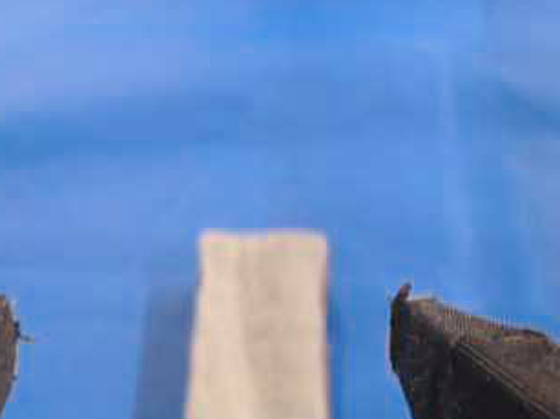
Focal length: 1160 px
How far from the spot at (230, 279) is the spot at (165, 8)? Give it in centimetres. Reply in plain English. The distance of the spot at (165, 8) from the spot at (230, 279) is about 24.7 cm.
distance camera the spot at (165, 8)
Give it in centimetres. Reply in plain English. The spot at (165, 8) is at a depth of 67.7 cm.
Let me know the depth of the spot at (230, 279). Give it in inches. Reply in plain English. The depth of the spot at (230, 279) is 19.0 in.
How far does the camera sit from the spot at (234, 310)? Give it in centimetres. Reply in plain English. The spot at (234, 310) lies at roughly 47.0 cm from the camera.
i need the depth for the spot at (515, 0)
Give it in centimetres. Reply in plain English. The camera sees the spot at (515, 0) at a depth of 68.9 cm.
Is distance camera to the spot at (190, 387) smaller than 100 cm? yep
